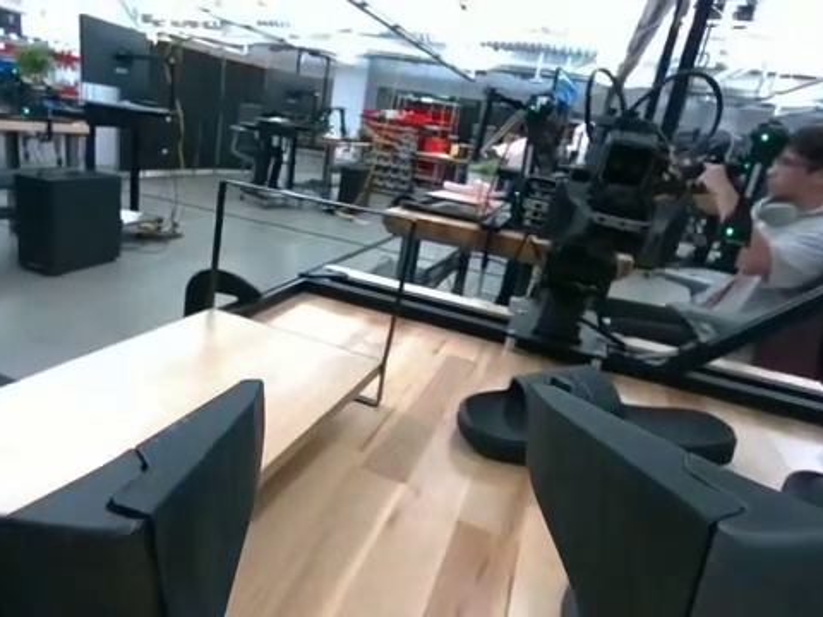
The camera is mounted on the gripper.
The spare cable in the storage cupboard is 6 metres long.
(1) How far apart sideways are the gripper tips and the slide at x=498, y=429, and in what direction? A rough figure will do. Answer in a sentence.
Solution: That's 12 cm to the right.
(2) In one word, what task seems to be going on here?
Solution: Organizing
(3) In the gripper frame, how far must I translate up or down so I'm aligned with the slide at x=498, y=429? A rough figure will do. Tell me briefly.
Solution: 21 cm down in the wrist view.
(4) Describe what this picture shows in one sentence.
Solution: A robot gripper is held over a wooden table with slide sandals and a low wire-framed shelf, in a busy workshop with other robot arms and a person at the right.
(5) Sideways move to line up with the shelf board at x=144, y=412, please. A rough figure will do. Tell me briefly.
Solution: Around 16 cm to the left.
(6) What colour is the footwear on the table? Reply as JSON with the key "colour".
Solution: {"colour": "black"}
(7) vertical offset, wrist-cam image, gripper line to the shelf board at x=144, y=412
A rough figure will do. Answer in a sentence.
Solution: You need 15 cm down.
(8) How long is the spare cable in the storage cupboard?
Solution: 6 metres long
